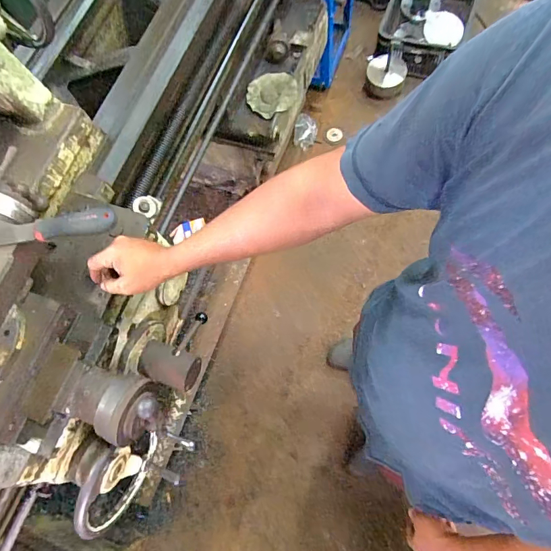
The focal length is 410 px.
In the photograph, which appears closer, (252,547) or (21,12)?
(21,12)

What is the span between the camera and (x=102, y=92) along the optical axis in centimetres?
115.0

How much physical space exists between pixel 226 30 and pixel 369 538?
5.374ft

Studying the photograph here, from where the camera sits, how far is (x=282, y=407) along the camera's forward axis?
4.834 ft

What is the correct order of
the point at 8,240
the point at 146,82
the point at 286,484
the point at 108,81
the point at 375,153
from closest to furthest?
the point at 375,153
the point at 8,240
the point at 146,82
the point at 108,81
the point at 286,484

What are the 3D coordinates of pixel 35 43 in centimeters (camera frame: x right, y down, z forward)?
(-46.1, -44.4, 79.3)

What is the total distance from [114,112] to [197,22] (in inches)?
11.66

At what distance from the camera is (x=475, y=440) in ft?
1.051

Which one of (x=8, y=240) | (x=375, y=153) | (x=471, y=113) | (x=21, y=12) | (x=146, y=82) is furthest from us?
(x=146, y=82)

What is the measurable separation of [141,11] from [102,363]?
3.422ft

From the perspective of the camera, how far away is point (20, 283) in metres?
0.628

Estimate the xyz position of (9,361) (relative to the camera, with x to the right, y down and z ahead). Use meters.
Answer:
(-0.397, 0.129, 0.598)

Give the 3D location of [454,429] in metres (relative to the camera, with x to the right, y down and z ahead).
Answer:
(0.149, 0.128, 0.336)

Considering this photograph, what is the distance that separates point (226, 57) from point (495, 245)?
1.127 metres

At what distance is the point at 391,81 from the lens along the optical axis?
179.7 centimetres

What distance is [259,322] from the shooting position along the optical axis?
1.613 metres

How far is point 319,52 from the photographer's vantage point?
1407 mm

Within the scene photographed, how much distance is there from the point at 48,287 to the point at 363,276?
3.748 feet

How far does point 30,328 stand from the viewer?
0.625 m

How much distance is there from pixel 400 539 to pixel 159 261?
1.320 metres

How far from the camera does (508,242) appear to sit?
0.883 feet

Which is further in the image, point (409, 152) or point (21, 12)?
point (21, 12)
